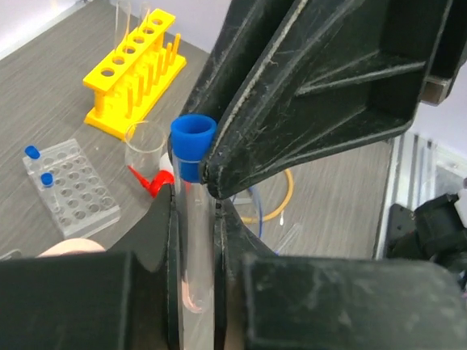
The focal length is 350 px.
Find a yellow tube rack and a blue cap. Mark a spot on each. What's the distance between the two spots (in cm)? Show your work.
Yellow tube rack: at (133, 74), depth: about 56.2 cm
Blue cap: at (192, 127), depth: about 10.2 cm
Gap in the image plane: about 17.2 cm
Depth gap = 56.2 - 10.2 = 46.0 cm
Distance = sqrt(gap in the image plane^2 + depth gap^2) = sqrt(17.2^2 + 46.0^2) = 49.1 cm
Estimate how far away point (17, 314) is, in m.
0.031
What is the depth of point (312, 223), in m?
0.552
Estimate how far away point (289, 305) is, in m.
0.034
